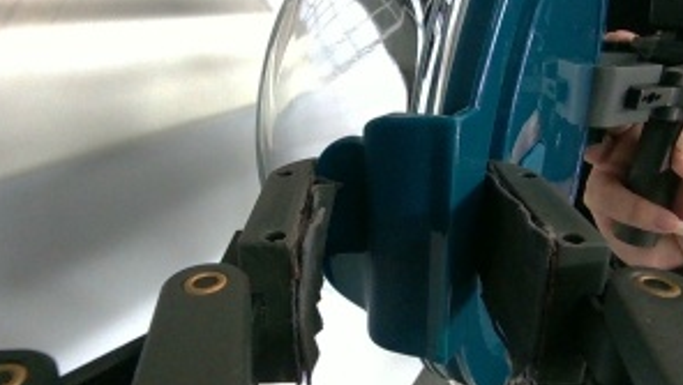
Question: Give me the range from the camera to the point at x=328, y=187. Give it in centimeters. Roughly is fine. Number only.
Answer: 10

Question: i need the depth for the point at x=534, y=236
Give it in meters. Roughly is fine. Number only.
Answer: 0.08

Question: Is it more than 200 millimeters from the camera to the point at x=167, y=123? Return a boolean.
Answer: true

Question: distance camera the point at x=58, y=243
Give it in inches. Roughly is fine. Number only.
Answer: 10

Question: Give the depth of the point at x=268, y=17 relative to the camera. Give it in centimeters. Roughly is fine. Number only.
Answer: 44

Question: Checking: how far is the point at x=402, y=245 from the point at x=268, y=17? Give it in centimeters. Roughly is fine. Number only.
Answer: 38

